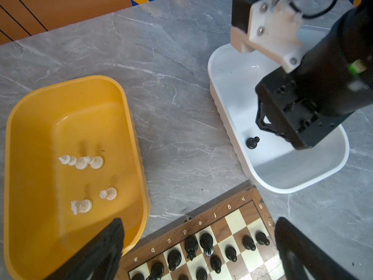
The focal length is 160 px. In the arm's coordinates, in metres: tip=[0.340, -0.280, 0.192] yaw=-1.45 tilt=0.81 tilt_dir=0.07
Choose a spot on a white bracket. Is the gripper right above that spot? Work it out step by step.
White bracket: pixel (272, 31)
Where the gripper would land: (192, 208)
Error right in the picture ≈ 0.070 m
Error up in the picture ≈ 0.155 m
Picture right, in the arm's axes = (cos(yaw), sin(yaw)) = (cos(-1.45), sin(-1.45)) = (0.121, -0.993)
Picture up, in the arm's axes = (-sin(yaw), cos(yaw)) = (0.993, 0.121)
Move = error right · picture right + error up · picture up = 0.070 · (0.121, -0.993) + 0.155 · (0.993, 0.121) = (0.162, -0.051) m
New position = tip + move = (0.340, -0.280) + (0.162, -0.051) = (0.502, -0.331) m
Length of the move = √(0.162² + (-0.051)²) = 0.170 m
Lined up (within 0.02 m)? 0.170 ≥ 0.02, so no
